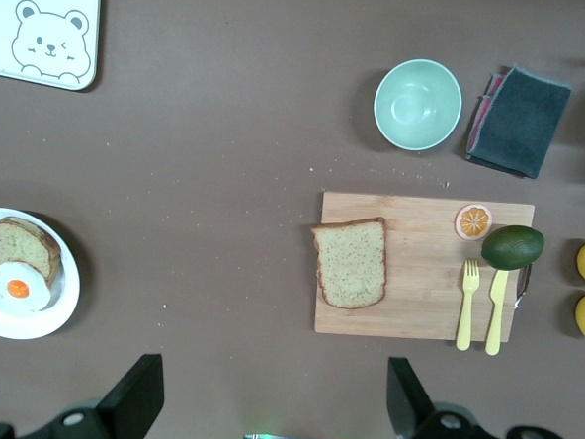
Prompt: How far off is the spot at [35, 6] from whoever took this picture in cm?
Response: 57.0

Prompt: What's the extra depth of the spot at [182, 339] beyond the spot at [272, 21] in cm?
Response: 11.5

Prompt: Does the spot at [65, 81] lie beyond 30 centimetres of the camera? Write 1 for yes and 0 for no.
Response: 1

Prompt: What's the z-distance of the spot at [378, 391] from the camera in cm?
Response: 67.3

Prompt: What distance separates the spot at [22, 418] from the spot at [35, 6] in cm?
Response: 71.4

